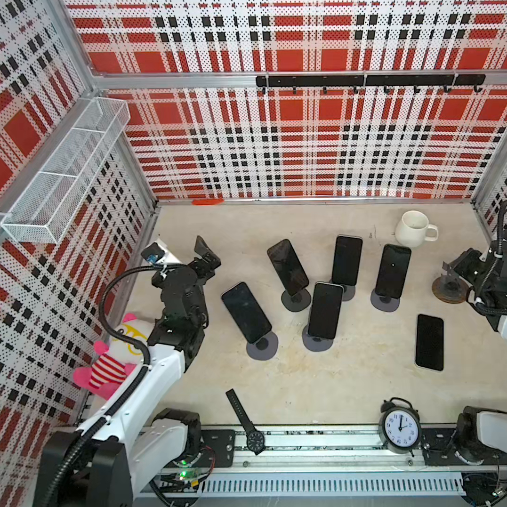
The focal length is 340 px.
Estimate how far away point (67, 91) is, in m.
0.841
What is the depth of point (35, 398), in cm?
72.9
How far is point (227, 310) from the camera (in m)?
0.820
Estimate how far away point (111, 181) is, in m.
1.044
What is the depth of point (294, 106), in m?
0.995
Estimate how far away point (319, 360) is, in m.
0.882
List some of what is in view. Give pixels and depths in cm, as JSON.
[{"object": "purple stand", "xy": [382, 303], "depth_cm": 97.3}, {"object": "white wire mesh basket", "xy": [44, 211], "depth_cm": 69.5}, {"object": "black hook rail", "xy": [324, 82], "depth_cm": 89.0}, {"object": "black wrist watch", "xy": [255, 439], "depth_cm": 75.8}, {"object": "black alarm clock", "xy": [399, 425], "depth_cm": 75.6}]
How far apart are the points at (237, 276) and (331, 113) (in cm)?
56.1
